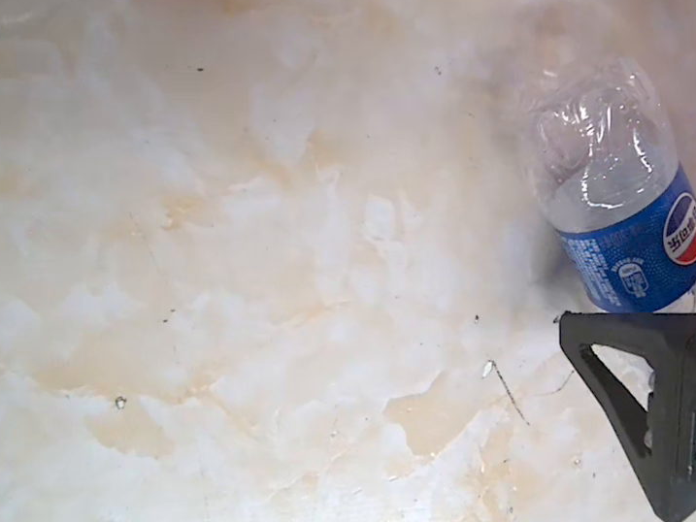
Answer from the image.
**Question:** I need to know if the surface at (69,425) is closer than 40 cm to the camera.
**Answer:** yep

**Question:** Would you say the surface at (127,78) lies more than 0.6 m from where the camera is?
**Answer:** nope

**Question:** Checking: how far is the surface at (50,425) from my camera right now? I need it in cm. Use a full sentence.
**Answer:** From where the picture was taken, the surface at (50,425) is about 22.9 cm away.

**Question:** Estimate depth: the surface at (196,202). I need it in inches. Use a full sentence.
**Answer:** The z-distance from the camera to the surface at (196,202) is 9.4 in.

